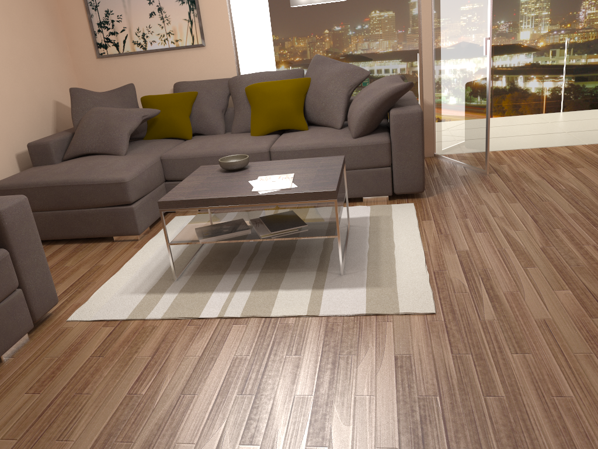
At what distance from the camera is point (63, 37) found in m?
5.74

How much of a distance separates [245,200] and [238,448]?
5.01ft

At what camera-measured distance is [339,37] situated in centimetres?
543

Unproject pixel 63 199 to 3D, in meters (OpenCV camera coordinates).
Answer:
(-1.88, -0.20, 4.14)

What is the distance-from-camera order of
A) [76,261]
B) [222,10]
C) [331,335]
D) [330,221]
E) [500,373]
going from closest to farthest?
[500,373], [331,335], [330,221], [76,261], [222,10]

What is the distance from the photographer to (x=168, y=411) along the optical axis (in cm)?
220

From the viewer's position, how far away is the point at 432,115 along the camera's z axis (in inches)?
218

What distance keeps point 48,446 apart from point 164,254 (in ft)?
6.19

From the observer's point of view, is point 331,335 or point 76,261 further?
point 76,261

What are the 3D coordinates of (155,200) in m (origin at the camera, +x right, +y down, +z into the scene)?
(-1.24, -0.21, 4.47)

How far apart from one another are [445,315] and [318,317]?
660 millimetres

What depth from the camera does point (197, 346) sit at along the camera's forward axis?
2650mm

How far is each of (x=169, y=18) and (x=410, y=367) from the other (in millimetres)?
4704

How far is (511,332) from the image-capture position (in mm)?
2470

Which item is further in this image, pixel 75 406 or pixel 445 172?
pixel 445 172

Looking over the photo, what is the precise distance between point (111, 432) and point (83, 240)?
257cm

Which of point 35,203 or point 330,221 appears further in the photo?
point 35,203

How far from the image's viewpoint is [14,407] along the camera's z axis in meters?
2.35

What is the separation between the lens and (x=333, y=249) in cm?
360

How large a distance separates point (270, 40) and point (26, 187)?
2866 millimetres

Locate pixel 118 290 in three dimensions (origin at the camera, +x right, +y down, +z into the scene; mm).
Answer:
(-1164, 428, 3347)

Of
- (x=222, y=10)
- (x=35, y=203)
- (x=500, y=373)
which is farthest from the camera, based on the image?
(x=222, y=10)

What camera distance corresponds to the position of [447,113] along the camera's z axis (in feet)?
17.4
